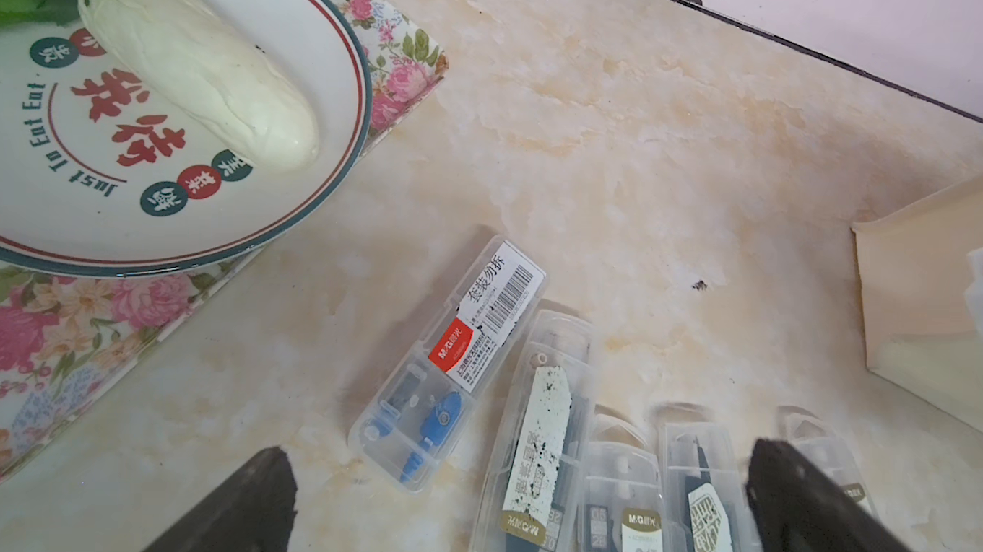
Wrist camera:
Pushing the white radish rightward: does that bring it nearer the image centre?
yes
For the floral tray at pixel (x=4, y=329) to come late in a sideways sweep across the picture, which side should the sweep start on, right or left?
right
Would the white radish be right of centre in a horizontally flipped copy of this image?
yes
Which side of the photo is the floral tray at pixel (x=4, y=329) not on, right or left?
right
